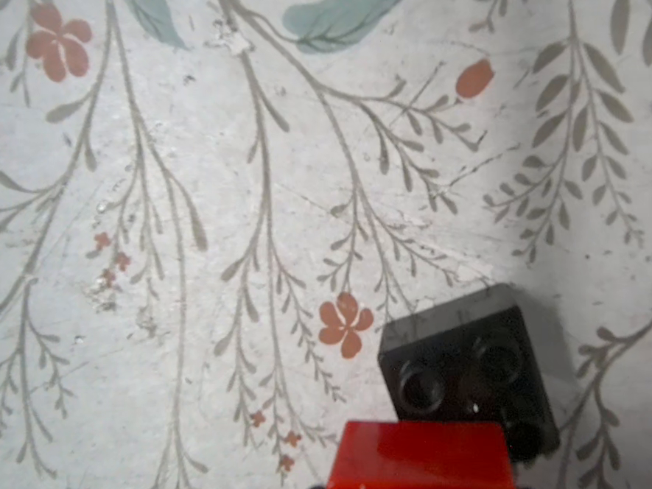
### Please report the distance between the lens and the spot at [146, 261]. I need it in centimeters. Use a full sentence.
Along the camera's viewing axis, the spot at [146, 261] is 13 centimeters out.

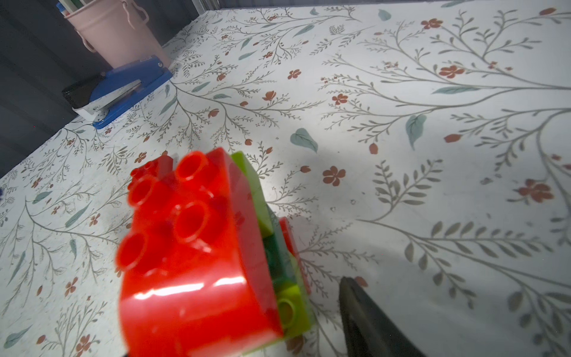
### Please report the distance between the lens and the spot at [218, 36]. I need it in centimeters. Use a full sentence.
Along the camera's viewing axis, the spot at [218, 36] is 38 centimeters out.

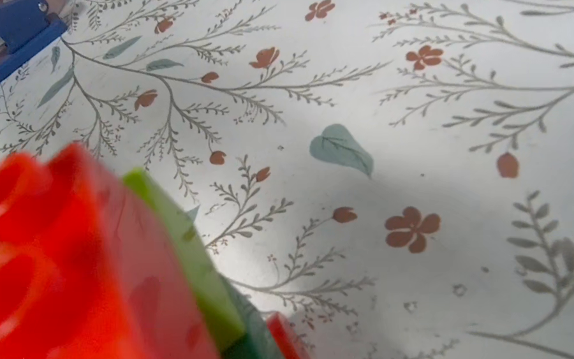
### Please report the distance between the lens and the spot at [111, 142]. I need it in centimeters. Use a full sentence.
Along the camera's viewing axis, the spot at [111, 142] is 24 centimeters out.

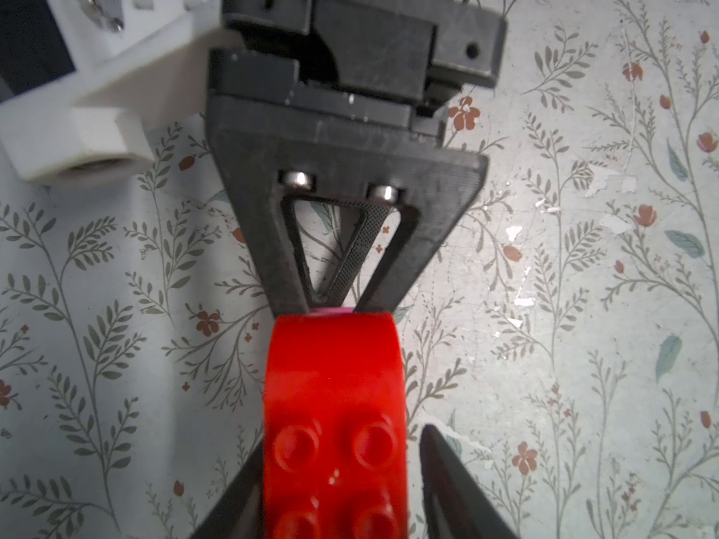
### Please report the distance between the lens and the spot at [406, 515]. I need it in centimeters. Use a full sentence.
Along the camera's viewing axis, the spot at [406, 515] is 7 centimeters out.

